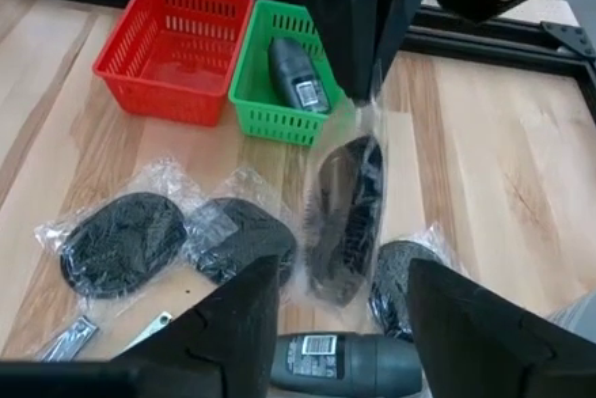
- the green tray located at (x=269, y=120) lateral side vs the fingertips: left
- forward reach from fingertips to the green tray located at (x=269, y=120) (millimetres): 292
